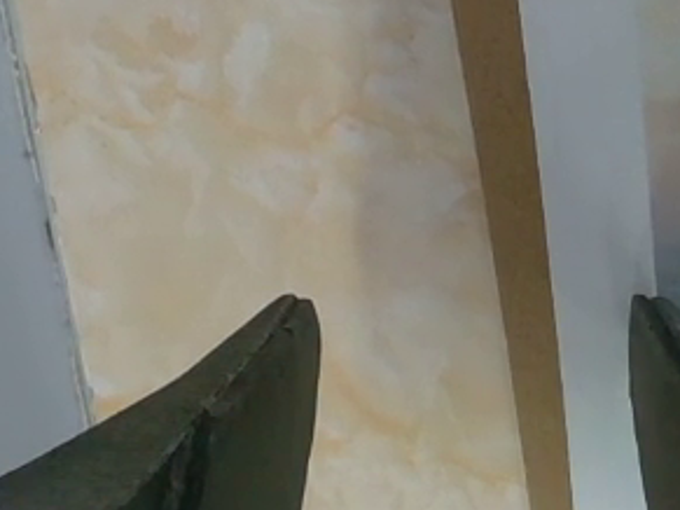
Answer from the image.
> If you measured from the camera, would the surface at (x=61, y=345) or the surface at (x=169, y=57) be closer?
the surface at (x=169, y=57)
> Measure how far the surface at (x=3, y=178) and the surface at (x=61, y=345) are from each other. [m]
around 0.055 meters
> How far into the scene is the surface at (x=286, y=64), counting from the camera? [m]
around 0.170 meters
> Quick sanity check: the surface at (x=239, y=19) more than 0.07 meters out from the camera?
yes
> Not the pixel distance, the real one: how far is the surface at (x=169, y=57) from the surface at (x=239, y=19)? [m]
around 0.018 meters
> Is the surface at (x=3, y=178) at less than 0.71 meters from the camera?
yes
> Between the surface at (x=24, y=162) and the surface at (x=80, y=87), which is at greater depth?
the surface at (x=24, y=162)
